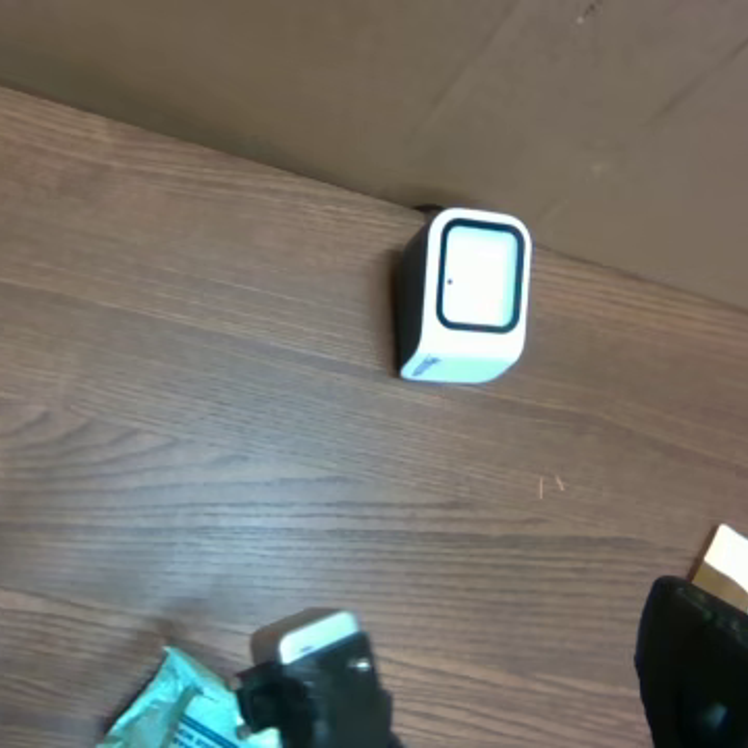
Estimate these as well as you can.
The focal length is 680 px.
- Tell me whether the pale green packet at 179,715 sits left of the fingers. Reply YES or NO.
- YES
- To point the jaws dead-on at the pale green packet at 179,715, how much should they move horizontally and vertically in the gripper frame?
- 2.4in to the left, then 12.5in down
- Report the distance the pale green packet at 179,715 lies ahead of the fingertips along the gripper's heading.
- 8.8in
